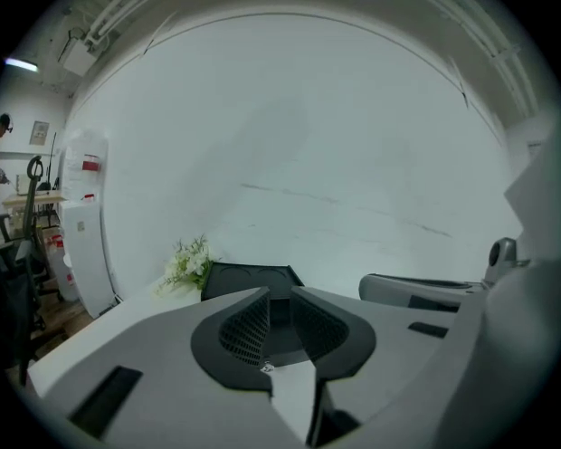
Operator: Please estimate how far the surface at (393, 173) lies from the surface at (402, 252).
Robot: 0.293 metres
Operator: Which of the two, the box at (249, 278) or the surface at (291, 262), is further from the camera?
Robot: the surface at (291, 262)
